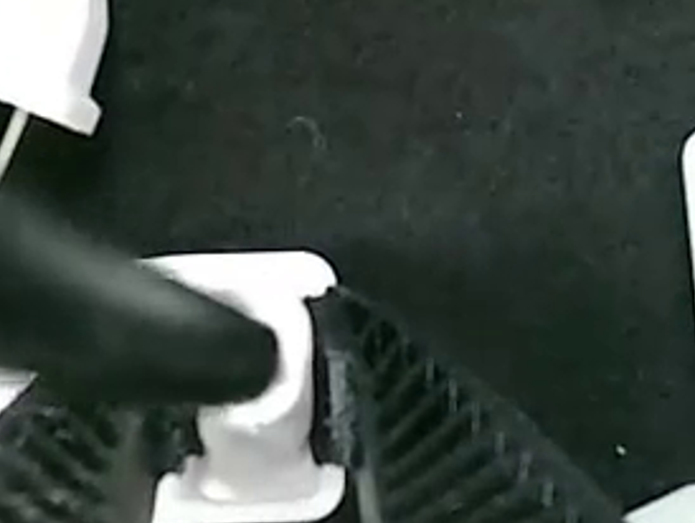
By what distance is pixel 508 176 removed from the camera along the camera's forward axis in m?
0.140

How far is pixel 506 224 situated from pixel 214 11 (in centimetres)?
4.4

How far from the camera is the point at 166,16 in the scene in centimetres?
13.7

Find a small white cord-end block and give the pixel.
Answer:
[257, 465]

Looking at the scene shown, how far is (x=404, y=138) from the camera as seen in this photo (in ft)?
0.458

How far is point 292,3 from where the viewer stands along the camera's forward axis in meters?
0.136

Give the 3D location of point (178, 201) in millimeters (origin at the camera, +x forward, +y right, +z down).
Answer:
(142, -21, -7)

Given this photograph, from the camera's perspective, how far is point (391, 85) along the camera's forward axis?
13.8 centimetres

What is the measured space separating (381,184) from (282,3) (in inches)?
0.98

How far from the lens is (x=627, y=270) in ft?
0.468

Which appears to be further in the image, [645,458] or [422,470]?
[645,458]

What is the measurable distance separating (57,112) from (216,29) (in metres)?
0.023

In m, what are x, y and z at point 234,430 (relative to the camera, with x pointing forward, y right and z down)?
(0.121, -0.012, 0.018)

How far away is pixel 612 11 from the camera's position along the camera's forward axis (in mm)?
136

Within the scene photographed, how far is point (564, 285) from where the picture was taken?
0.143 meters

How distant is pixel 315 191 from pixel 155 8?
0.029 m

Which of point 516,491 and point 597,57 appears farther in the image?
point 597,57

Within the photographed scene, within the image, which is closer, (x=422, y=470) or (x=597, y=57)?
(x=422, y=470)
